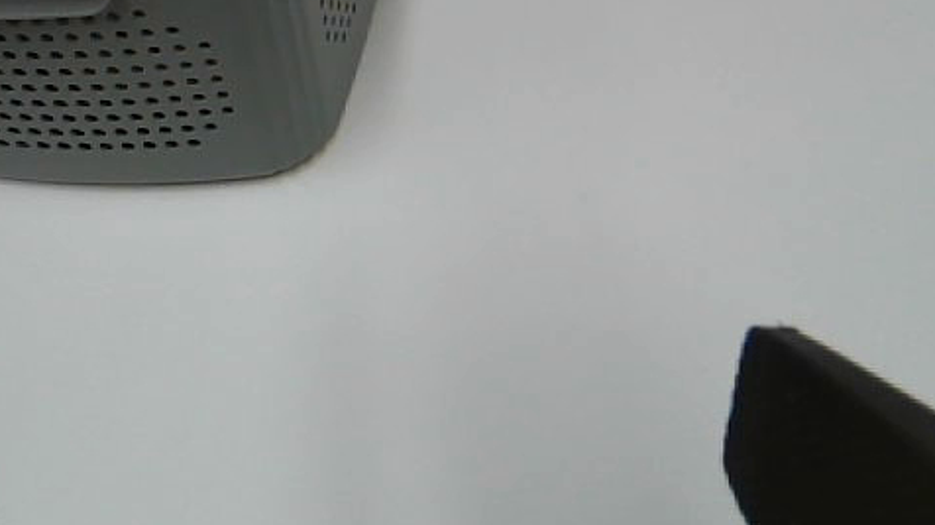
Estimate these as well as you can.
Q1. how far in front of the tool tip is the grey perforated basket near [116, 52], along the approach
A1. Close to 28.0 centimetres.

Q2. Is the grey perforated basket near [116, 52] right of the gripper or left of it?
A2. I'd say left.

